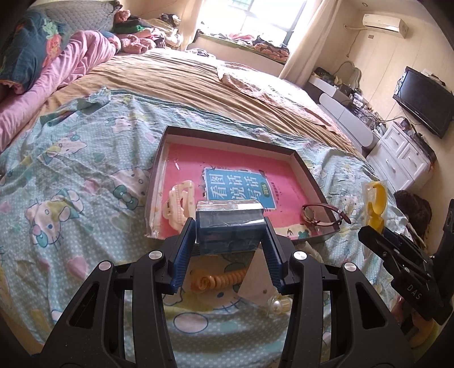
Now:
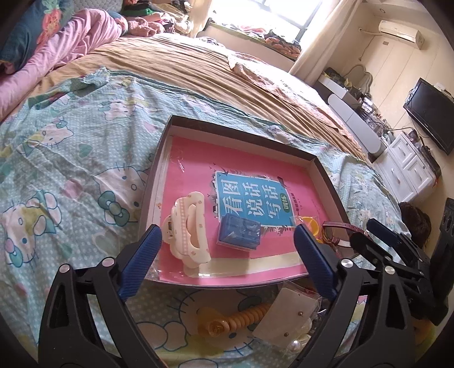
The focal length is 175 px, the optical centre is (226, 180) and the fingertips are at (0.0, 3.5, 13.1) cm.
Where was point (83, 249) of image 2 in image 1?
[102, 227]
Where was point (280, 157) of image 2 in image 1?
[262, 154]
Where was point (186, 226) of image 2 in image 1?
[180, 204]
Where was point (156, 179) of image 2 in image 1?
[157, 175]
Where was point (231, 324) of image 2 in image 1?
[216, 279]
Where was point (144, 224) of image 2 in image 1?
[149, 207]
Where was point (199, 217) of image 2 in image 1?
[190, 198]
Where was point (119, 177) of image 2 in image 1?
[128, 175]
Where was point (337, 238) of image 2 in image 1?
[317, 220]
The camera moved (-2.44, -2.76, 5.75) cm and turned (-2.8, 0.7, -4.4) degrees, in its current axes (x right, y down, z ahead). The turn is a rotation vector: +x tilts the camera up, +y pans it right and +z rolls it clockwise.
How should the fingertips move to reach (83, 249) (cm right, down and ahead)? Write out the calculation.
Same point in image 1: (102, 227)
Lens distortion: too large to triangulate
Depth ≈ 11.5 cm
Right of the camera ≈ -13.6 cm
Down from the camera ≈ 6.6 cm
From the fingertips = (right, down, depth) - fingertips = (-13.6, 6.6, 11.5) - (0.0, 3.5, 13.1) = (-13.6, 3.1, -1.6) cm
Between the fingers? no
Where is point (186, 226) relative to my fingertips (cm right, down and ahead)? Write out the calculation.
Same point in image 1: (180, 204)
Lens distortion: small
Without the rotation = (180, 204) rotated by (2.8, -0.7, 4.4) degrees = (177, 192)
Shift in y = 192 - 226 = -34 px
Pixels from centre = 192 - 180 = 12 px
Depth = (focal length · move down - pixels from centre · move ahead) / shift = (175 · (-2.76) - 12 · 5.75) / (-34) = (-483 - 69) / (-34) = -552 / (-34) = 16.2 cm
Right of the camera ≈ -3.9 cm
Down from the camera ≈ 4.5 cm
From the fingertips = (right, down, depth) - fingertips = (-3.9, 4.5, 16.2) - (0.0, 3.5, 13.1) = (-3.9, 1.0, 3.1) cm
Between the fingers? no
